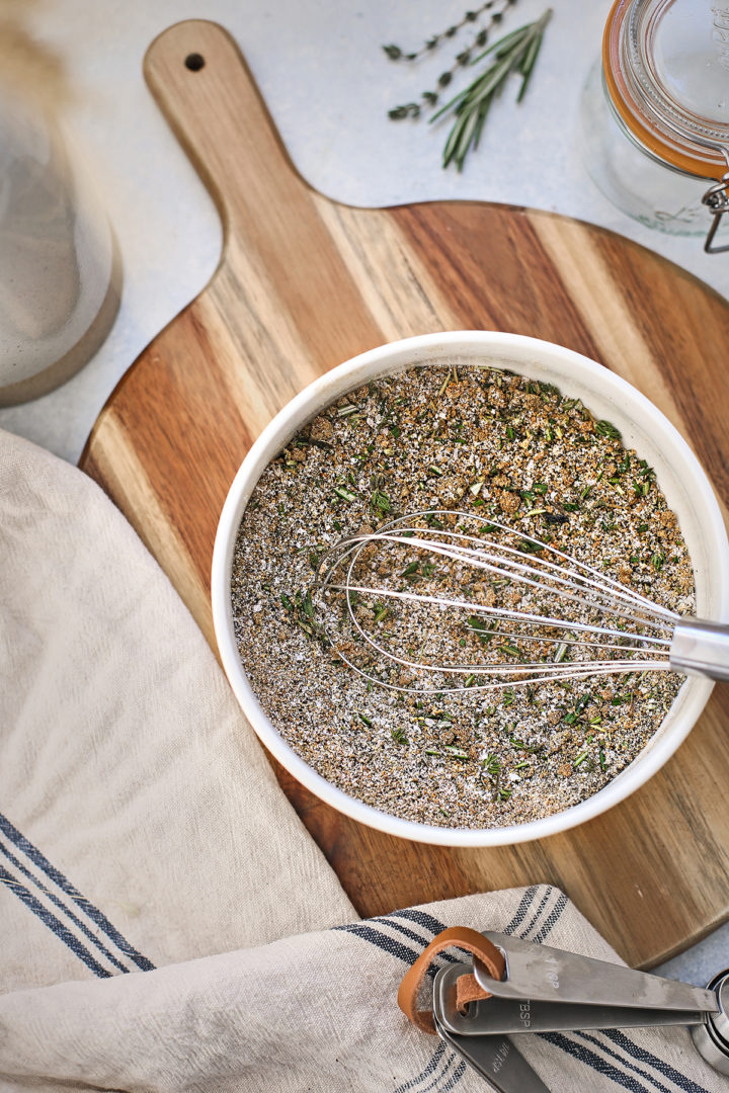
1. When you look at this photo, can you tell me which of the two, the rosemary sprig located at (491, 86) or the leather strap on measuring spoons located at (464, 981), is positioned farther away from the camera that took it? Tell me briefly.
The rosemary sprig lies farther out.
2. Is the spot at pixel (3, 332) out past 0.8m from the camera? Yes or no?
no
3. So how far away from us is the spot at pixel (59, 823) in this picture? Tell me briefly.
It's 0.466m away.
